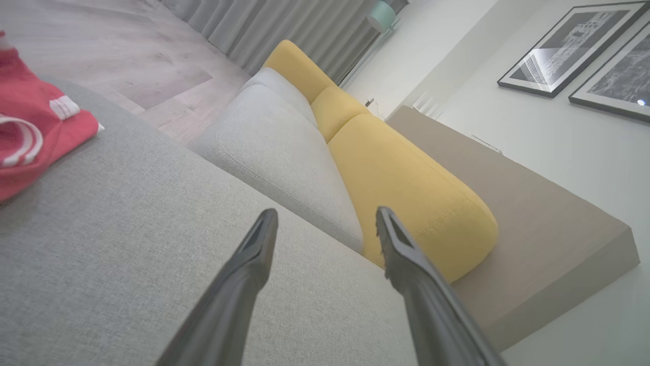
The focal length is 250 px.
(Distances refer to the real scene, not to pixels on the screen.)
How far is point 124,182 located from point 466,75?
7.446 feet

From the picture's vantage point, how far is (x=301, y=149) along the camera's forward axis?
0.897 metres

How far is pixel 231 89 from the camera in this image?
2.265 metres

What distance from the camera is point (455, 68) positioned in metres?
1.839

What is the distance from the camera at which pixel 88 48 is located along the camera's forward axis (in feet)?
3.546

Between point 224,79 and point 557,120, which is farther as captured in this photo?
point 224,79

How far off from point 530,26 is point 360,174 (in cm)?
178.3

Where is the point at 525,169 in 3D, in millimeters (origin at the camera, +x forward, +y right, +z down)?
(907, 752, -92)

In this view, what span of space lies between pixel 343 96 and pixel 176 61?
1.289m

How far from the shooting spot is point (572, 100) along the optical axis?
45.92 inches

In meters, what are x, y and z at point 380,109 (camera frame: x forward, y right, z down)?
(2.131, 0.474, -0.727)

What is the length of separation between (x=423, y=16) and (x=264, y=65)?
1778 mm

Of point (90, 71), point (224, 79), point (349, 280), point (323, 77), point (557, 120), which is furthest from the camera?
point (323, 77)

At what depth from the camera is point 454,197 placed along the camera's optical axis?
74.3 centimetres

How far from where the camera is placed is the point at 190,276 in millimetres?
236

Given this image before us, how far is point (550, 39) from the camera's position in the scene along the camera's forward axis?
57.17 inches

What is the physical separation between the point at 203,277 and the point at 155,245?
0.055 meters

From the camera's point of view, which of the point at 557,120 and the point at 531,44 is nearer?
the point at 557,120

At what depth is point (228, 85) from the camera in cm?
231.7

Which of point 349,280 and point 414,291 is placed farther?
point 349,280

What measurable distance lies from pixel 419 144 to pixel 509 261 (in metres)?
0.875

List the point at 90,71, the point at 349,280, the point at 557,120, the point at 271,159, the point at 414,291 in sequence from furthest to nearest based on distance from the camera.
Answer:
1. the point at 557,120
2. the point at 90,71
3. the point at 271,159
4. the point at 349,280
5. the point at 414,291

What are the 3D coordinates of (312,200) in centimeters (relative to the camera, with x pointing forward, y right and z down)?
(69.8, -3.6, 1.7)
